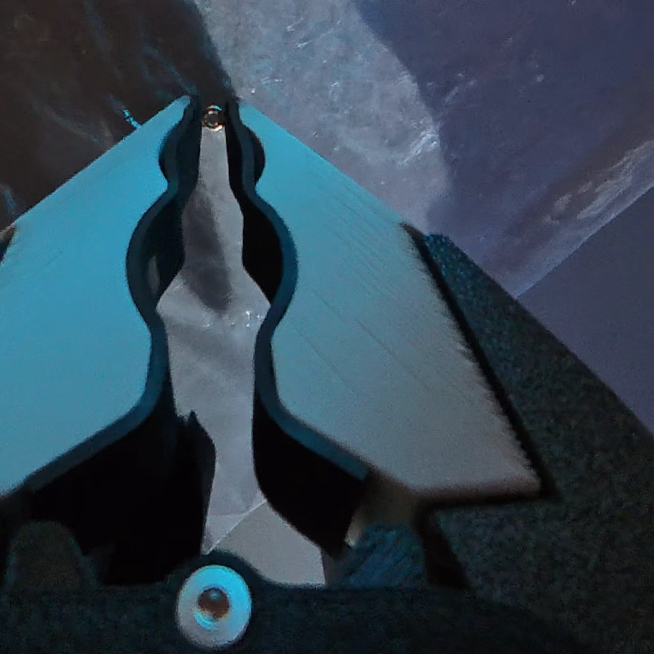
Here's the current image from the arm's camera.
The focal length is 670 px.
Of the point at <578, 8> and the point at <650, 600>, which has the smaller depth? Format: JSON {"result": "point at <650, 600>"}
Of the point at <316, 332> and the point at <336, 22>, which has the smaller depth? Format: JSON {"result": "point at <316, 332>"}
Of the point at <191, 179> and the point at <173, 368>, which has the smaller depth? Format: JSON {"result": "point at <191, 179>"}
Can you estimate how far the point at <95, 127> is from the point at <173, 368> (cm)? Format: JSON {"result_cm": 5.7}
How long would a straight line from the point at <316, 332> to the point at <336, 22> be (cm)? Format: JSON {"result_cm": 9.7}
Say the depth of the point at <95, 127>. (Unit: cm) Format: JSON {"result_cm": 14.2}
For the log: distance between the point at <191, 179> and the point at <650, 600> (cm)? Format: JSON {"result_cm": 9.2}
